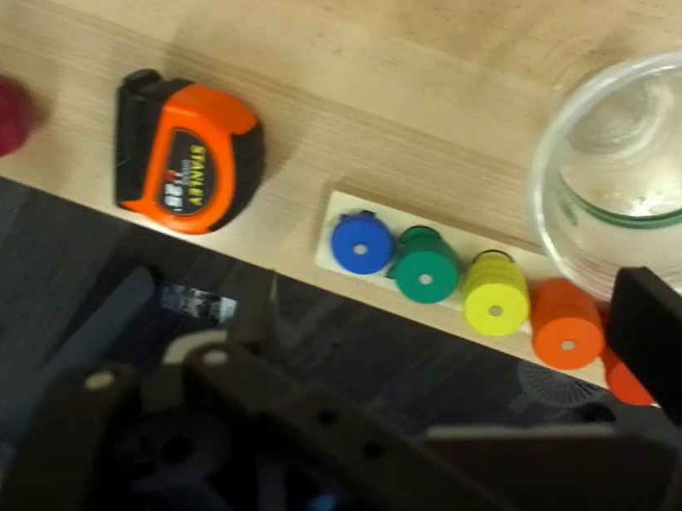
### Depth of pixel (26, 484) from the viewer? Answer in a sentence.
The range from the camera to pixel (26, 484) is 8.3cm.

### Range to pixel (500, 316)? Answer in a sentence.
Seen from the camera, pixel (500, 316) lies at a depth of 34.6cm.

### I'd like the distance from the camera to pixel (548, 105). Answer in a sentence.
The image puts pixel (548, 105) at a depth of 32.3cm.

